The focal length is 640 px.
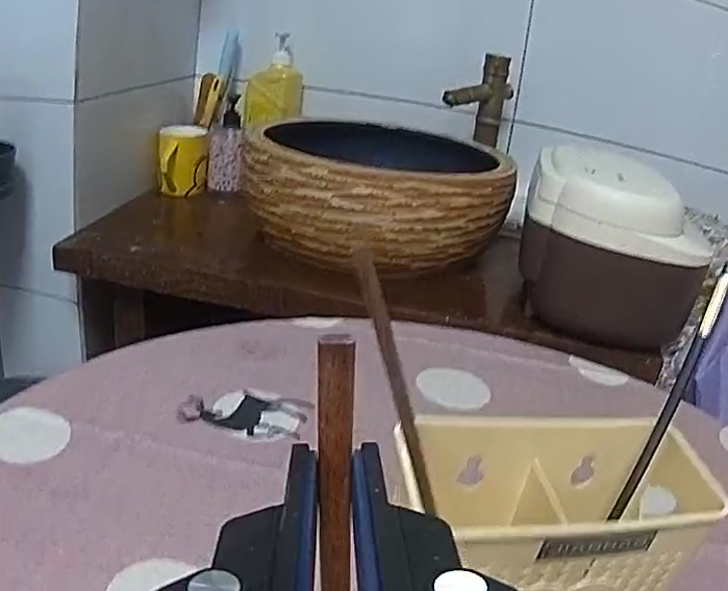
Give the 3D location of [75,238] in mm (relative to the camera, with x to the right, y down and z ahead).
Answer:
(-388, -78, 800)

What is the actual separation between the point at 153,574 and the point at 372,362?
316 mm

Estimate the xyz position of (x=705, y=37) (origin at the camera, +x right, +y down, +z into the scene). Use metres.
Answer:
(0.614, -0.458, 0.959)

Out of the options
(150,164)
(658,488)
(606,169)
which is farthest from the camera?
(150,164)

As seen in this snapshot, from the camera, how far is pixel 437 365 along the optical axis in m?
0.63

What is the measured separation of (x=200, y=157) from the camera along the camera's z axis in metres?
1.02

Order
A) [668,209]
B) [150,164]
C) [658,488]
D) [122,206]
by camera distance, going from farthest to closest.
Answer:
[150,164] → [122,206] → [668,209] → [658,488]

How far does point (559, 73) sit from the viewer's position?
1.03 m

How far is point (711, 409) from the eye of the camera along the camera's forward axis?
0.67 m

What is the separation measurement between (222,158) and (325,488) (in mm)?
977

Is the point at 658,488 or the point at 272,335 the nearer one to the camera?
the point at 658,488

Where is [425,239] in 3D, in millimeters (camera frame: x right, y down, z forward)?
(73, -67, 761)

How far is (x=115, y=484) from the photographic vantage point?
16.17 inches

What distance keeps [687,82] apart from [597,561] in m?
1.03

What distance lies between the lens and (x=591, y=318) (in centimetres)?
69.3

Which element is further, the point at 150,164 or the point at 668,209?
the point at 150,164

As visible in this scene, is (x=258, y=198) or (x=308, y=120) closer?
(x=258, y=198)

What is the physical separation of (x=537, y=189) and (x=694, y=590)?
0.47 m

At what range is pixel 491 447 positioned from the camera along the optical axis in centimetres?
28.1

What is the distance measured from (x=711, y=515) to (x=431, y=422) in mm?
130

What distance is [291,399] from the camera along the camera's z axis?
21.37 inches

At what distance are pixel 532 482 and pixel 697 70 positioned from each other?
39.35 inches

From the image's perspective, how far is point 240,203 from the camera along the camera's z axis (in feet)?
3.32
